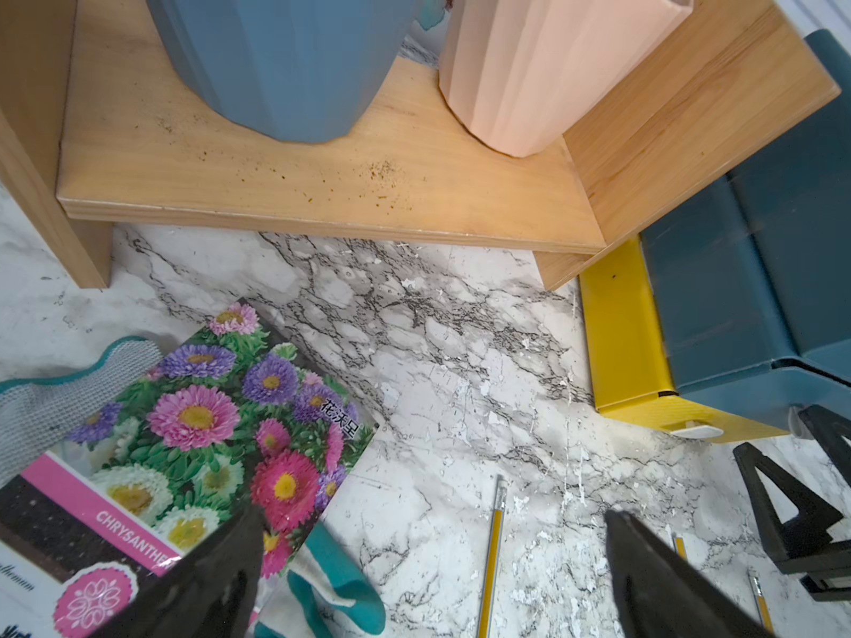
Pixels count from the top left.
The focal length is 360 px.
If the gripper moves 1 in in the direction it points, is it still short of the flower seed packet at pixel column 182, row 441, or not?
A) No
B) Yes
B)
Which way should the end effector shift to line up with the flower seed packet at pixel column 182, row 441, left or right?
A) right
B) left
B)
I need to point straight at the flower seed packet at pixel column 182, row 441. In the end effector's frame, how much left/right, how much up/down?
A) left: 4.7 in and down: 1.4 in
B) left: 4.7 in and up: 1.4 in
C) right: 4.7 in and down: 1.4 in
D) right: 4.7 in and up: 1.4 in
A)
